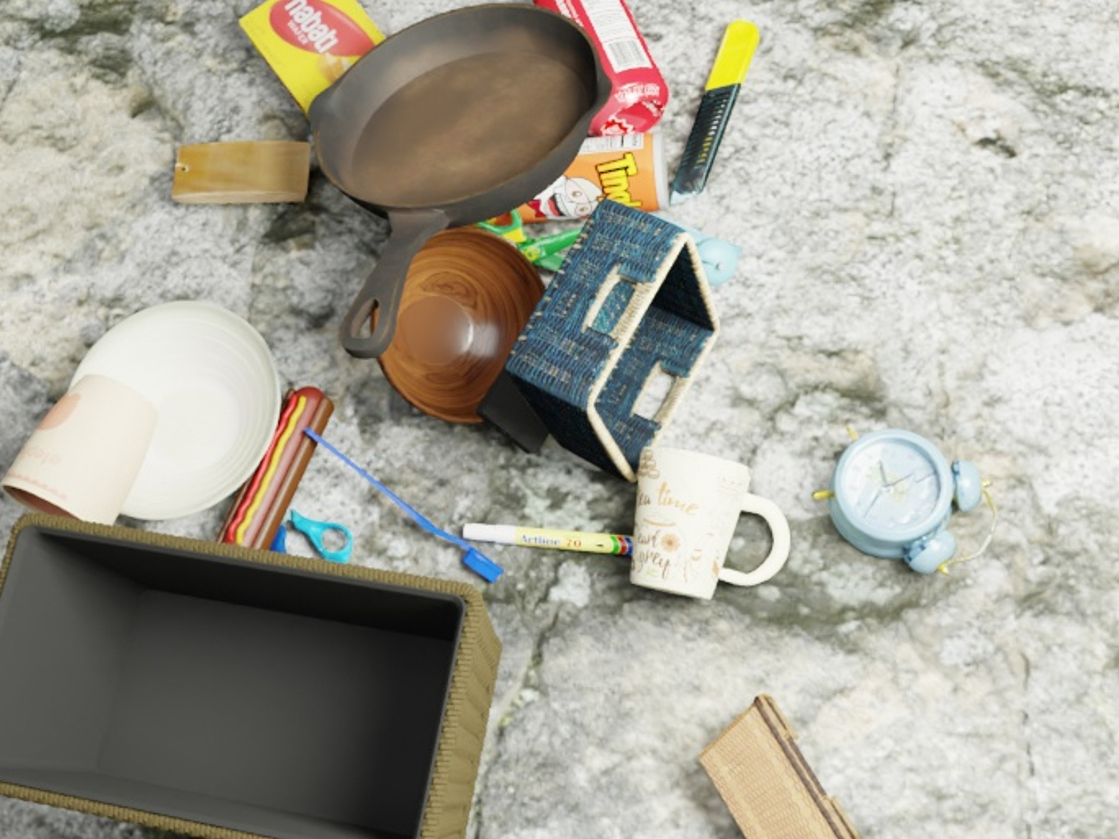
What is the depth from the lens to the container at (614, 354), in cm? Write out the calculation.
Edges: (684, 229), (559, 444)
True size parallel to the image plane ≈ 17.8 cm
Size in pixels = sqrt((684 - 559)^2 + (444 - 229)^2) = 249 px
Focal length ≈ 1500 px
Distance = focal length * true size / size in pixels = 1500 * 17.8 / 249 = 107.2 cm
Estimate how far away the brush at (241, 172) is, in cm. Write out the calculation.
Edges: (173, 171), (310, 171)
True size parallel to the image plane ≈ 11.5 cm
Size in pixels = 310 - 173 = 137 px
Distance = focal length * true size / size in pixels = 1500 * 11.5 / 137 = 125.9 cm
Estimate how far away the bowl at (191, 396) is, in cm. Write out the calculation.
Edges: (147, 308), (222, 500)
True size parallel to the image plane ≈ 16.2 cm
Size in pixels = sqrt((222 - 147)^2 + (500 - 308)^2) = 206 px
Distance = focal length * true size / size in pixels = 1500 * 16.2 / 206 = 118.0 cm
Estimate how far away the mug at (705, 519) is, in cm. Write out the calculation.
Edges: (632, 535), (791, 534)
True size parallel to the image plane ≈ 11.5 cm
Size in pixels = sqrt((791 - 632)^2 + (535 - 534)^2) = 159 px
Distance = focal length * true size / size in pixels = 1500 * 11.5 / 159 = 108.5 cm
